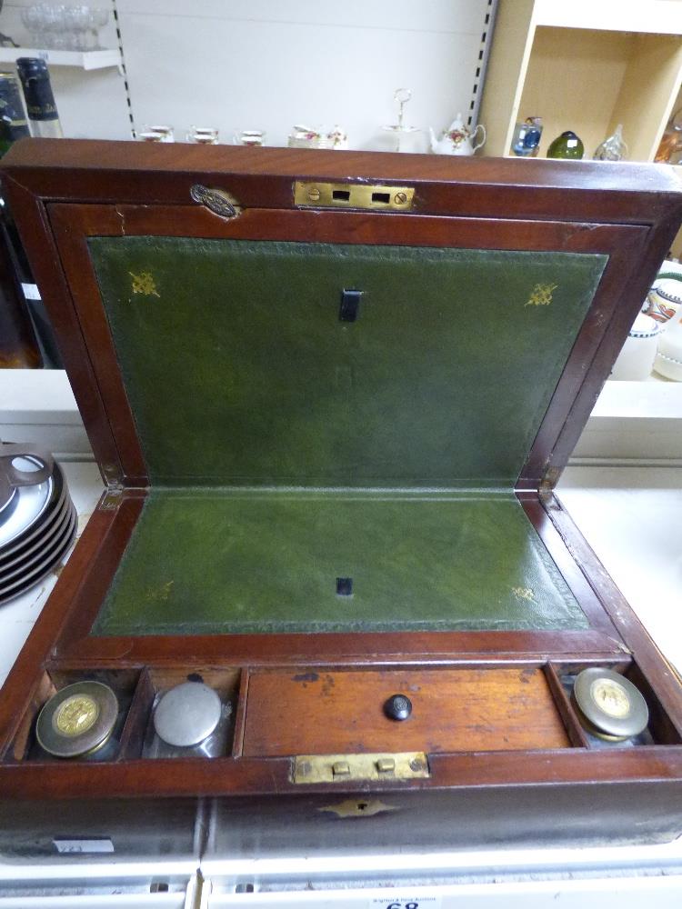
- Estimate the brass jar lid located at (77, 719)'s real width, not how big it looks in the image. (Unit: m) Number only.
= 0.055
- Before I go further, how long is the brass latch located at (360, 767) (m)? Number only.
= 0.078
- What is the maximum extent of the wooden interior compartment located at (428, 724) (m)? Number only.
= 0.197
